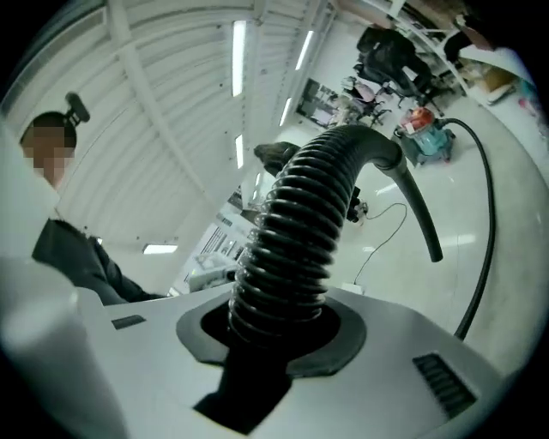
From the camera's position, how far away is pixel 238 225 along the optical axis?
5.09 metres

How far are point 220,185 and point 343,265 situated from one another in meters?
4.11

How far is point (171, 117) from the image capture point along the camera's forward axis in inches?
53.70

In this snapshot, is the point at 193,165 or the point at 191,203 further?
the point at 191,203

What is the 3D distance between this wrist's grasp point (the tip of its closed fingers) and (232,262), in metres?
0.14

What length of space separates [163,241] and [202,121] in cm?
297.1

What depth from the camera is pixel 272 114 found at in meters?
4.20

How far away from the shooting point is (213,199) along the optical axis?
416.0 centimetres

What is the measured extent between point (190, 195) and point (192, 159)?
1031 millimetres

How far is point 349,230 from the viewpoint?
4.963 ft

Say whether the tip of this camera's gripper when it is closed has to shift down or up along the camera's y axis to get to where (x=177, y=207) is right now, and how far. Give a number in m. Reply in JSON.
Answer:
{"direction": "up", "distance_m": 0.268}

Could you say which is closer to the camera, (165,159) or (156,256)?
(165,159)

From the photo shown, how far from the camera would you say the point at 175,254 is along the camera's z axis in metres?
3.61

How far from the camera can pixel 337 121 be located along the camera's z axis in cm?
232.9

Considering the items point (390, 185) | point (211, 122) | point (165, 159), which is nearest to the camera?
point (390, 185)

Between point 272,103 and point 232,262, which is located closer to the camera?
point 232,262

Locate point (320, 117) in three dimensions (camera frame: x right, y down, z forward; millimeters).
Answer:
(1243, -2585, 2763)

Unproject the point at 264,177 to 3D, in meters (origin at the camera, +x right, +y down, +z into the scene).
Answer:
(-0.366, -1.865, 5.937)

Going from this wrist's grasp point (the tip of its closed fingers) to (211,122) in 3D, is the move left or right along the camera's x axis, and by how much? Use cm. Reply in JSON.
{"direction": "left", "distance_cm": 124.1}

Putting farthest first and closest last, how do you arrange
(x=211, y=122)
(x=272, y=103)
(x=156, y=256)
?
(x=272, y=103), (x=156, y=256), (x=211, y=122)

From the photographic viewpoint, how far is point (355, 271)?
105.4cm

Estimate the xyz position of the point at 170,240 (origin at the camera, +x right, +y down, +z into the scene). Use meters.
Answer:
(-2.767, 0.647, 2.959)

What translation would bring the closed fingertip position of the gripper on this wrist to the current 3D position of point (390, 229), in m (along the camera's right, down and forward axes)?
(1.061, 0.060, 0.811)

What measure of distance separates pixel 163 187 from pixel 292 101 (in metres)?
5.93

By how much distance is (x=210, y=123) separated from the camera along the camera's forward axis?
86.05 inches

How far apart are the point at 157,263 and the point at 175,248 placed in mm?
845

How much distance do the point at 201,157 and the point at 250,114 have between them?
1.69m
